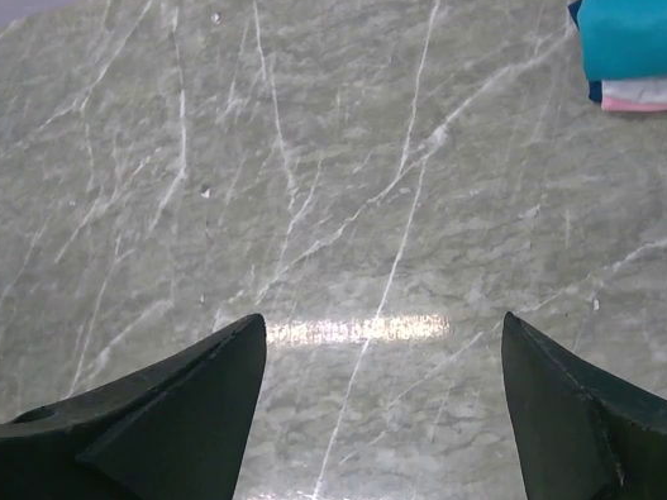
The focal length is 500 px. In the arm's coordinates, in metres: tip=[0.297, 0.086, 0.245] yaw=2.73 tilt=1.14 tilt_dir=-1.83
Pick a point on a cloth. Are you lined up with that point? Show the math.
Cloth: pixel (654, 22)
Spot straight below the gripper: (498, 365)
Error right in the picture ≈ 0.114 m
Error up in the picture ≈ 0.193 m
Picture right, in the arm's axes = (cos(yaw), sin(yaw)) = (cos(2.73), sin(2.73)) = (-0.916, 0.400)
Picture up, in the arm's axes = (-sin(yaw), cos(yaw)) = (-0.400, -0.916)
Move = error right × picture right + error up × picture up = 0.114 × (-0.916, 0.400) + 0.193 × (-0.400, -0.916) = (-0.182, -0.131) m
Target = tip + move = (0.297, 0.086) + (-0.182, -0.131) = (0.115, -0.045) m
Length of the move = √((-0.182)² + (-0.131)²) = 0.224 m
Lined up (within 0.02 m)? 0.224 ≥ 0.02, so no
